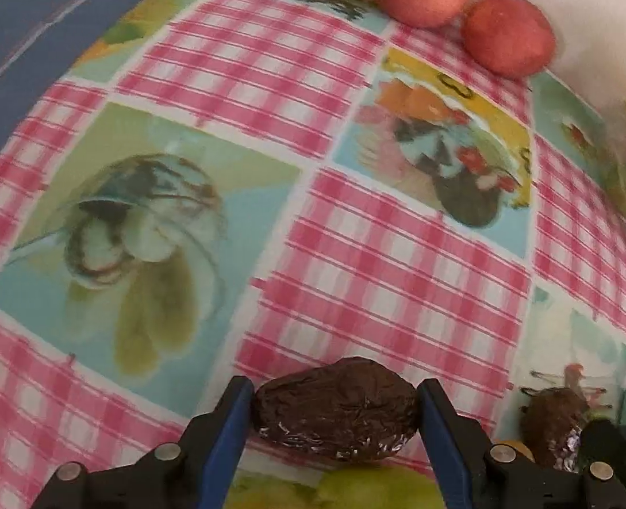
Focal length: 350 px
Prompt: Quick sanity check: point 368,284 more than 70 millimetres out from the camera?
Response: Yes.

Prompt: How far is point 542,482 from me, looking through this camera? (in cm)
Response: 5.5 centimetres.

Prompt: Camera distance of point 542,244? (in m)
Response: 0.175 metres.

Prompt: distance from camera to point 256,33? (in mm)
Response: 184 millimetres.

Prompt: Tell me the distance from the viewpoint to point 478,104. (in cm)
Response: 20.6 centimetres.

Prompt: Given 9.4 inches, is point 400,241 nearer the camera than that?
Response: Yes.

